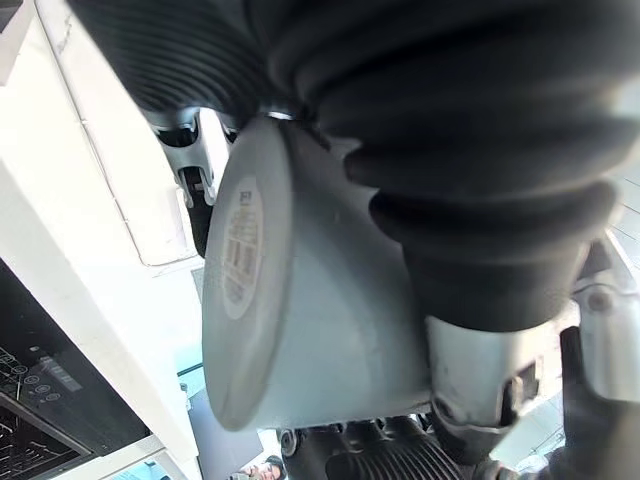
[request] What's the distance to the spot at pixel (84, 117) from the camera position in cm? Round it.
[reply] 60
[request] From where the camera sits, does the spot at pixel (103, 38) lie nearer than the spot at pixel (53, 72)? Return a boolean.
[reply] true
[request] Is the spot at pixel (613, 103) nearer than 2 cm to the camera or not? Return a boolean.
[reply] false
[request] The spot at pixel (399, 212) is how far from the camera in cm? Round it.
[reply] 6
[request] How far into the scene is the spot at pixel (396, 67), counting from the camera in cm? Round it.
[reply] 5
